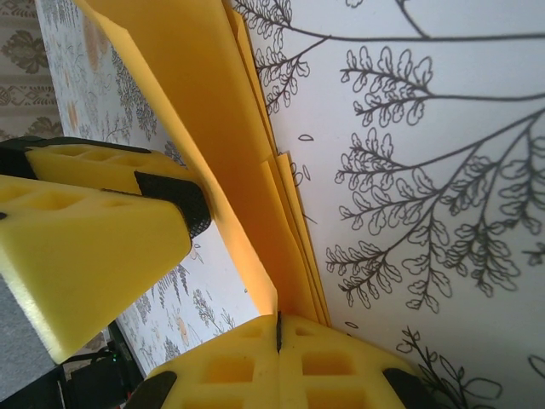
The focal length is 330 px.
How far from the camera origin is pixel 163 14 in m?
0.082

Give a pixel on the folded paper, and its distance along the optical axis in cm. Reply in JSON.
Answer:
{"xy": [196, 110], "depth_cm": 8.5}

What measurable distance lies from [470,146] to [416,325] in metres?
0.035

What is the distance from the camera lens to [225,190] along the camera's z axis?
0.287 ft

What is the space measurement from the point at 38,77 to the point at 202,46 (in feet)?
2.158

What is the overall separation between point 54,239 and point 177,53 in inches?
2.05

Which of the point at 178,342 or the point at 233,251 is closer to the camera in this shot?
the point at 233,251

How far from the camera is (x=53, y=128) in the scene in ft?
1.974

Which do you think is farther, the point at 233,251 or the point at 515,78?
the point at 233,251

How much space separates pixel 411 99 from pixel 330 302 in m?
0.050

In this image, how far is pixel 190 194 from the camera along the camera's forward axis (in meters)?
0.103

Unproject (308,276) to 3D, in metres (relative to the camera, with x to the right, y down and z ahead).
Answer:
(0.009, 0.018, 0.085)

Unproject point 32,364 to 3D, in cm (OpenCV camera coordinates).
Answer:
(-5.3, 3.5, 7.2)

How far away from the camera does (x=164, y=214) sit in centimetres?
8.3

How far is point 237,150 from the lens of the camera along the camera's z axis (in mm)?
87

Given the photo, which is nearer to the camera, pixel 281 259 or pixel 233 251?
pixel 281 259

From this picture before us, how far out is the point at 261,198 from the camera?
0.288ft

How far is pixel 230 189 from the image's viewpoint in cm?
8.8
